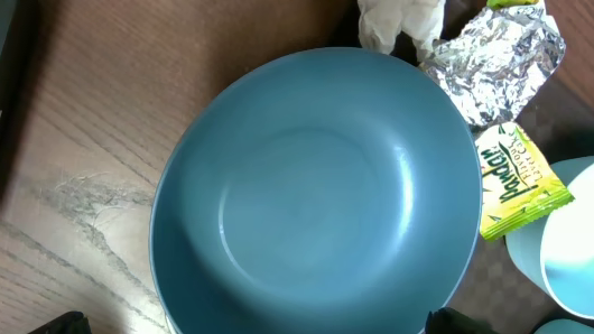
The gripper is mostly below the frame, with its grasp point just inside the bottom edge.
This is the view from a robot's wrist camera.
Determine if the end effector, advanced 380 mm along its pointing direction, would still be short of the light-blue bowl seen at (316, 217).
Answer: no
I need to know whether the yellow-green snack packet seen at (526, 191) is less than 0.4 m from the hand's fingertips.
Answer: yes
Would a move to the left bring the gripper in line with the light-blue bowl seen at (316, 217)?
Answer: no
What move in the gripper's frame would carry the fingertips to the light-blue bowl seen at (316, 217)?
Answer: right by 43 mm, down by 51 mm and forward by 156 mm
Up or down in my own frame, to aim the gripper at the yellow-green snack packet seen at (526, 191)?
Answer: down
